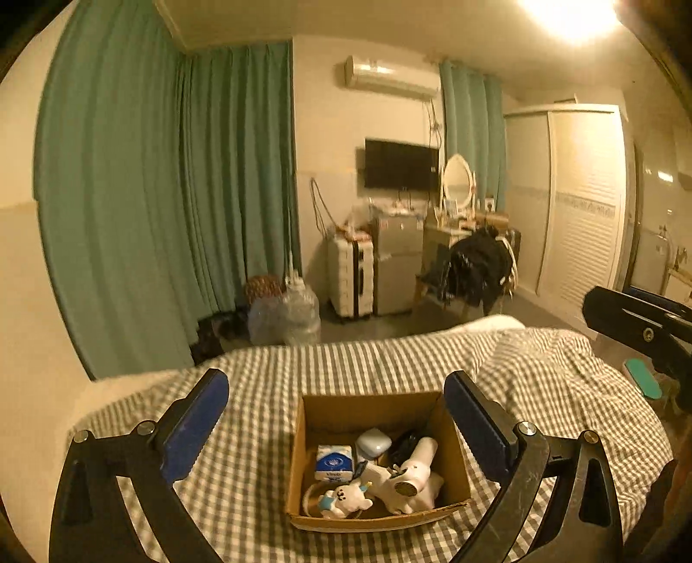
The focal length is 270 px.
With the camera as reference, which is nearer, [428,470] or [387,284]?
[428,470]

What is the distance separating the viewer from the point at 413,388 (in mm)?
478

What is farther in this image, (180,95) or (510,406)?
(180,95)

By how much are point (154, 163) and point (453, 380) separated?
1774 mm

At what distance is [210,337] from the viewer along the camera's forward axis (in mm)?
1858

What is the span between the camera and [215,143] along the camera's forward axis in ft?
5.696

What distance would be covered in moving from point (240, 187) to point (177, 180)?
0.548 metres

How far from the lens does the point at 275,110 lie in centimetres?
175.4

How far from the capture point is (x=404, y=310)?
7.105 ft

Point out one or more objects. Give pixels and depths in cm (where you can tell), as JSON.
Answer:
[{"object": "checked bedspread", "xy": [541, 381], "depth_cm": 40.6}, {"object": "television", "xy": [400, 163], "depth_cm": 205.0}, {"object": "air conditioner", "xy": [392, 77], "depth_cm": 162.5}, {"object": "white wardrobe", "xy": [584, 204]}]

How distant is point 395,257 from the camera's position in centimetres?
198.2

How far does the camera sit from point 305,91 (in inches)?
67.78

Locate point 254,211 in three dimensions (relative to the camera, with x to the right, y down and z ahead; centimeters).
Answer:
(-69.1, -70.7, 208.4)

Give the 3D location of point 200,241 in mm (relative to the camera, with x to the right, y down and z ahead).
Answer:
(-1111, -449, 1951)

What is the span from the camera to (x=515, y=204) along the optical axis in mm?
2275

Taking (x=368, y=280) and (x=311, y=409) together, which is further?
(x=368, y=280)

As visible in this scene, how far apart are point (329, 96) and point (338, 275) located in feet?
5.010

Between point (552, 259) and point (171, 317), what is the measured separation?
314.2 centimetres
